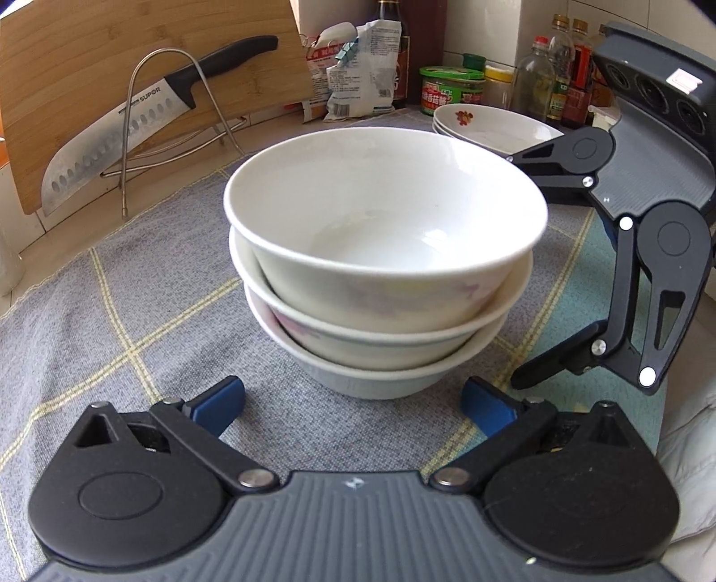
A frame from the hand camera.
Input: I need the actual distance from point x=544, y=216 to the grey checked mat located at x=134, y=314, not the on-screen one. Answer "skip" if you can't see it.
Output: 8.8 inches
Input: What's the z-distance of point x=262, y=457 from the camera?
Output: 5.1 inches
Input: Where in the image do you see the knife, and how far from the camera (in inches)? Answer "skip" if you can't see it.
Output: x=116, y=134, 8.9 inches
